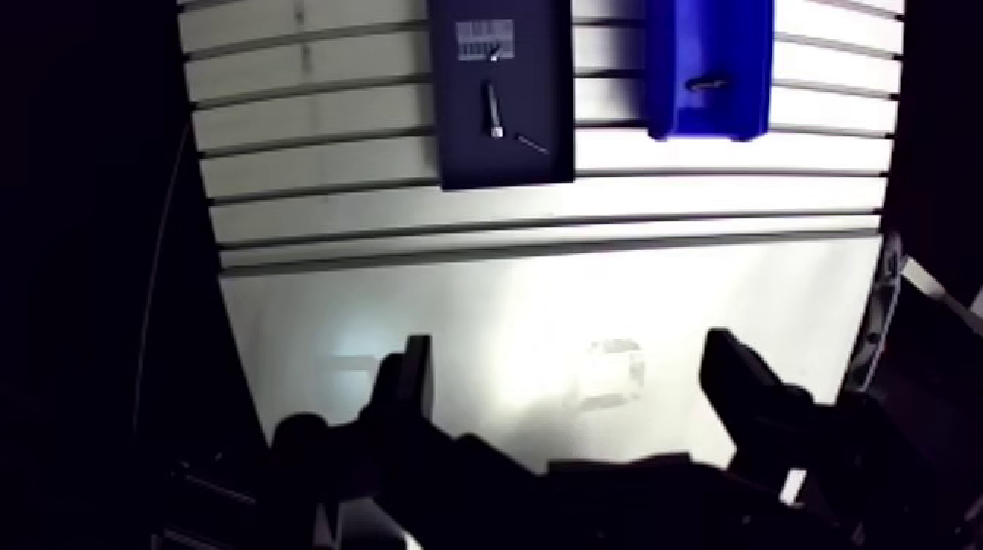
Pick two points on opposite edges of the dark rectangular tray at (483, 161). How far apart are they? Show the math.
Actual span ≈ 12.6 cm
Edge pixels: (434, 94), (572, 90)
Span in pixels = √((572 − 434)² + (94 − 90)²) = 138 px
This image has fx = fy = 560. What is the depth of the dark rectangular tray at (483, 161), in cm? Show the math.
Distance from the camera = focal length × actual span ÷ span in pixels = 560 × 12.6 ÷ 138 = 51.1 cm
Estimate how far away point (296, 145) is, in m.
0.512
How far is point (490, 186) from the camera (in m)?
0.510
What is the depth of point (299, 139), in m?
0.512
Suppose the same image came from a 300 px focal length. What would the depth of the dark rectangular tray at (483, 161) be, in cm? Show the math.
Distance from the camera = focal length × actual span ÷ span in pixels = 300 × 12.6 ÷ 138 = 27.4 cm
